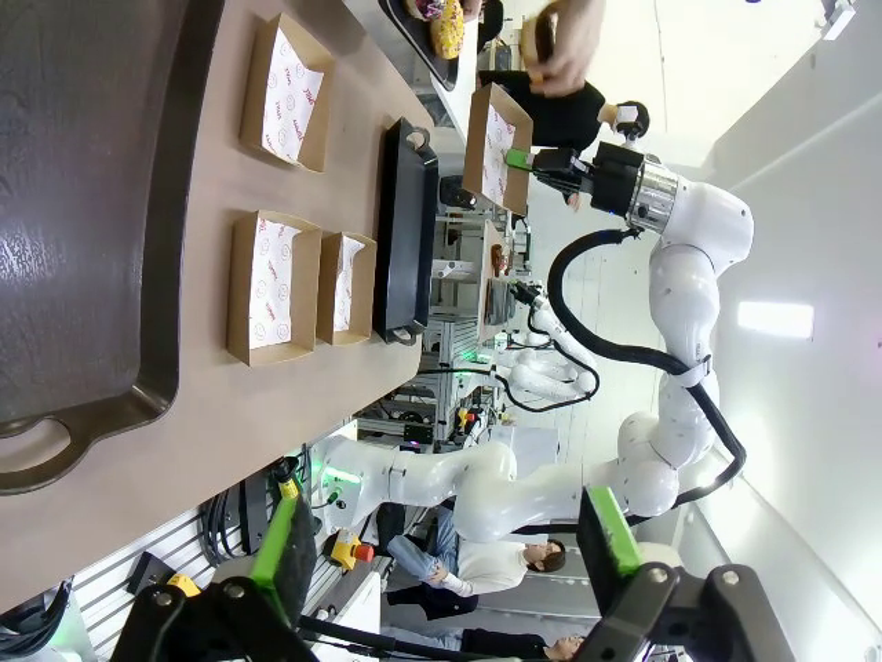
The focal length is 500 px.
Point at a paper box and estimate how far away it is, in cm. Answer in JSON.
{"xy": [335, 275], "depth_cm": 60.1}
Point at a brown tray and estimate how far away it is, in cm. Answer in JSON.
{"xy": [102, 88], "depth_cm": 24.9}
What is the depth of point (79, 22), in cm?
21.1
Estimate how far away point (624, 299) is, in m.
4.751
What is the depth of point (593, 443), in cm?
451.1
